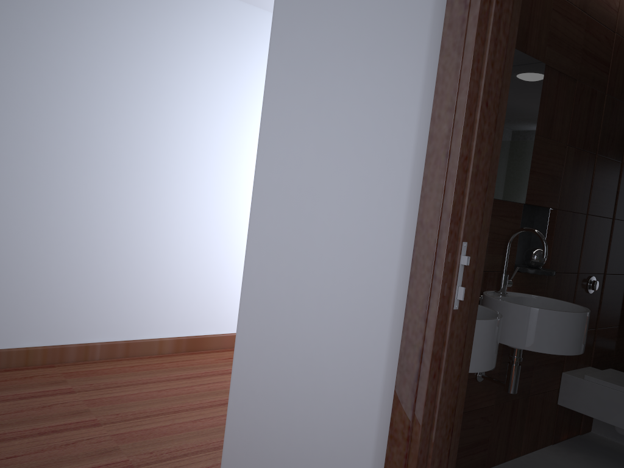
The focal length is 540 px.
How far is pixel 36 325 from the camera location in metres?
3.18

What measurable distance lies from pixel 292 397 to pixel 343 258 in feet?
1.43

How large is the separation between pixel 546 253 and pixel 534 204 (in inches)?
15.9

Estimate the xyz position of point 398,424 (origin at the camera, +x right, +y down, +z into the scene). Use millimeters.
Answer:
(181, 397, 1126)

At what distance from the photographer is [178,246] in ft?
12.1

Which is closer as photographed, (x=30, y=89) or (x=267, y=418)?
(x=267, y=418)

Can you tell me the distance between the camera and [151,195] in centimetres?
351

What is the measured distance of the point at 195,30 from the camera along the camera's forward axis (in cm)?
356

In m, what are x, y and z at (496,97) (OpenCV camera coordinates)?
(0.37, -0.27, 1.09)

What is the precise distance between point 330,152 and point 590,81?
1.95 m

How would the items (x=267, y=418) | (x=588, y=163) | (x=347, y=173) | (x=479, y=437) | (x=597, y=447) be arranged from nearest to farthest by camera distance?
(x=347, y=173) → (x=267, y=418) → (x=479, y=437) → (x=588, y=163) → (x=597, y=447)

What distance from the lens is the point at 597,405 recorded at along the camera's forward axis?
2.77 metres

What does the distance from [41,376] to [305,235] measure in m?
2.29

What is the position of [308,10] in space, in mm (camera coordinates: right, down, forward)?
(-10, -636, 1540)

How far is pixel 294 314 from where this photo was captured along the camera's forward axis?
4.97 feet

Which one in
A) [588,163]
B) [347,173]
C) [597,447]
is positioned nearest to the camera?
[347,173]

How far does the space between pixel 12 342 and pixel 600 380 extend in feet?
10.6

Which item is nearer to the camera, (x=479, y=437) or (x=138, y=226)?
(x=479, y=437)

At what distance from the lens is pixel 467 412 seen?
94.9 inches

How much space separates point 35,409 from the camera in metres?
2.61

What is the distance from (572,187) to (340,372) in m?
1.96

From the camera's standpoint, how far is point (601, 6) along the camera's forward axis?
8.83 ft

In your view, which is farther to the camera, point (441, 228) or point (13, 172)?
point (13, 172)
